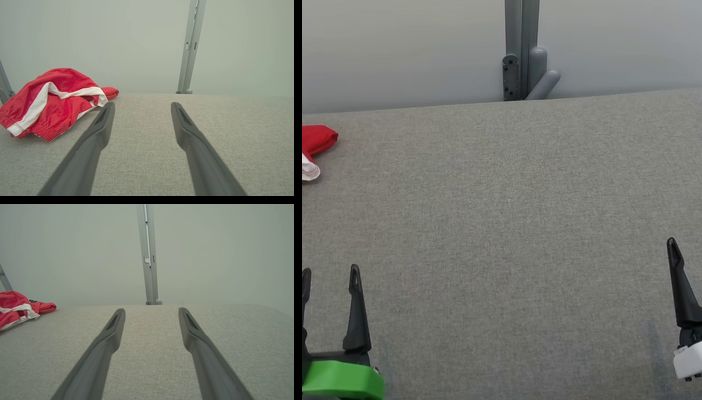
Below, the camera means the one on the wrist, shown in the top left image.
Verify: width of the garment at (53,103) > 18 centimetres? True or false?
false
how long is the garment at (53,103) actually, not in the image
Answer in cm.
19.8 centimetres
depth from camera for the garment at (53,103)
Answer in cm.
29.6 centimetres
